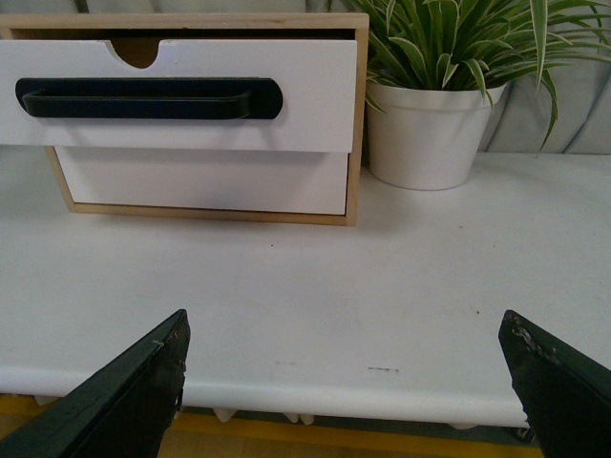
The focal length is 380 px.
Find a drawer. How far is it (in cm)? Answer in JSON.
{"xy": [312, 72], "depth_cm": 26.7}
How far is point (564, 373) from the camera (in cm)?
7.7
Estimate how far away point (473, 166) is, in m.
0.578
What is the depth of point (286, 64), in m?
0.267
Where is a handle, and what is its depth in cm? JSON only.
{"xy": [48, 97], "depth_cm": 28.8}
